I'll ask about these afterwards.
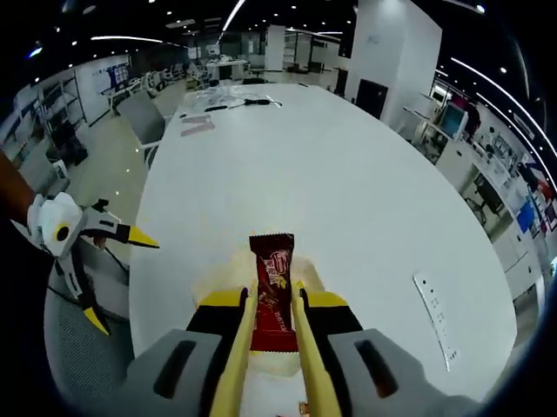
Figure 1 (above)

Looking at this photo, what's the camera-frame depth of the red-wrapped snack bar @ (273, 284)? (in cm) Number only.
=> 13.1
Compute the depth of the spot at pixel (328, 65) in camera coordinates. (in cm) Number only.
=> 424.2
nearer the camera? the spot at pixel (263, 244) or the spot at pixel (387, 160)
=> spot at pixel (263, 244)
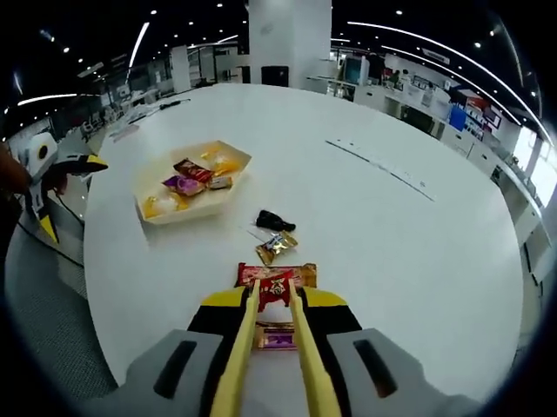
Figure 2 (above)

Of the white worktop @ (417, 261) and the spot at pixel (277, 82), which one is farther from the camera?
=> spot at pixel (277, 82)
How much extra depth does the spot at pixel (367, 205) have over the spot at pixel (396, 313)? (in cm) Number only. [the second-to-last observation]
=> 17.8
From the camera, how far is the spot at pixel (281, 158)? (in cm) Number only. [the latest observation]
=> 35.6
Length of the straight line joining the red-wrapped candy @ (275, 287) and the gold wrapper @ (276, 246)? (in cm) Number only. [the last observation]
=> 8.8
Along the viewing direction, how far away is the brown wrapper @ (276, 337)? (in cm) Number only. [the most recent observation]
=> 13.0
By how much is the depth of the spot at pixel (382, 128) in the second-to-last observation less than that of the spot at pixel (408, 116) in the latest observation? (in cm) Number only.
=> 131.9
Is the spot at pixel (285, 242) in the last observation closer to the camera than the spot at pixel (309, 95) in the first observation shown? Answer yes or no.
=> Yes.
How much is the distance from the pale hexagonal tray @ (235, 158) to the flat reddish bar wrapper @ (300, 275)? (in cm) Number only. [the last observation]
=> 23.4
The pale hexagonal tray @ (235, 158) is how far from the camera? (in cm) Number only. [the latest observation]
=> 31.8
